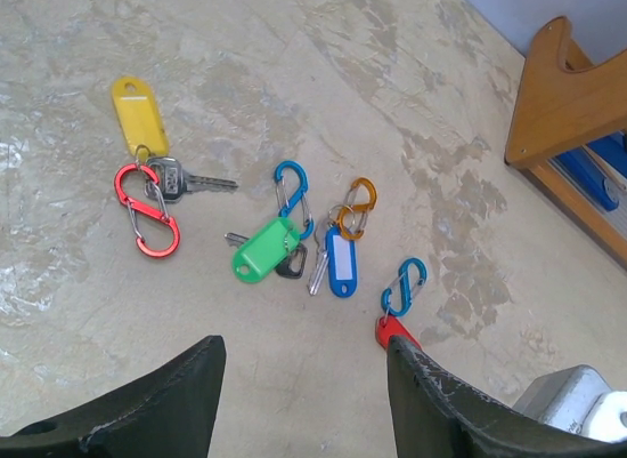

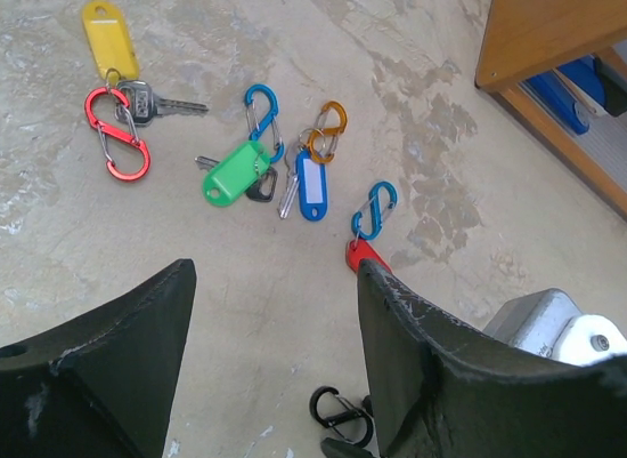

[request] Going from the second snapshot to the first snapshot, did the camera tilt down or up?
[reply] up
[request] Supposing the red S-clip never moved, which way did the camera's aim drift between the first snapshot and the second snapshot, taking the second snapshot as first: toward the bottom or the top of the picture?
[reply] the top
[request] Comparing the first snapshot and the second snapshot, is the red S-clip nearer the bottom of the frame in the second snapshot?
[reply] no
